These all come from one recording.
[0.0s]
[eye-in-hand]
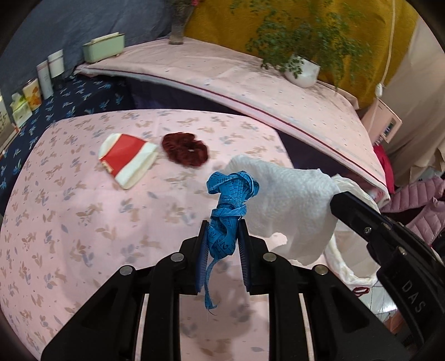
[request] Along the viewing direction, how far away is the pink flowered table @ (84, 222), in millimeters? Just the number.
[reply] 188
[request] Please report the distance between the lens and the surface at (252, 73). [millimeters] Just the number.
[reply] 576
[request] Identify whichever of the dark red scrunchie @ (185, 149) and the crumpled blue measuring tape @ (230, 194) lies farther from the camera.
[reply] dark red scrunchie
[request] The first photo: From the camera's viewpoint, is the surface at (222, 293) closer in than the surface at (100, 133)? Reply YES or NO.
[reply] YES
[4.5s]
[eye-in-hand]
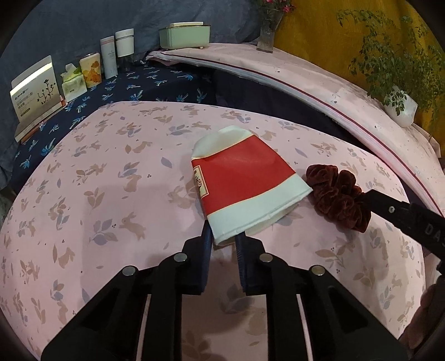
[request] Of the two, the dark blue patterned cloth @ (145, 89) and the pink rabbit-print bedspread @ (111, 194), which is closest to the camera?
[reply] pink rabbit-print bedspread
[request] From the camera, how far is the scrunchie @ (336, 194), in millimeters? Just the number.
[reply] 138
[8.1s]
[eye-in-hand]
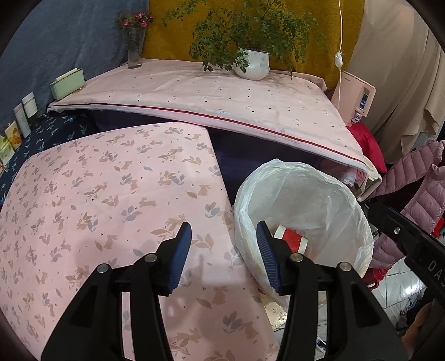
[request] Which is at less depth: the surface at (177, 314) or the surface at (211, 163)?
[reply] surface at (177, 314)
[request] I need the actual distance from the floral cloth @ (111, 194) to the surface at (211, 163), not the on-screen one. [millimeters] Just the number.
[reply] 191
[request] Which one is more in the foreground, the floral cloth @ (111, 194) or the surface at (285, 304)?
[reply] surface at (285, 304)
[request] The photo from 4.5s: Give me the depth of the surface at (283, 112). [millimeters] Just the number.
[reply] 397
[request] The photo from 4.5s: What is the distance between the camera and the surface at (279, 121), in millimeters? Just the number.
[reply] 250
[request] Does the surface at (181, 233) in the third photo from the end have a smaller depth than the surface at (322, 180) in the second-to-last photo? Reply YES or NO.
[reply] NO
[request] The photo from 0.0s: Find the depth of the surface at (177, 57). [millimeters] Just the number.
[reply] 568
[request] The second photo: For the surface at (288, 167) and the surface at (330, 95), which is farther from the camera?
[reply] surface at (330, 95)
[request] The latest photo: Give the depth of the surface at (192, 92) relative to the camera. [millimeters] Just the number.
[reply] 472
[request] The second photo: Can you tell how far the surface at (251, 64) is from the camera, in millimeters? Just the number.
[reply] 353
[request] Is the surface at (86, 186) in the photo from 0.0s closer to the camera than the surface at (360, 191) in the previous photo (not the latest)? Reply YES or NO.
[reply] NO
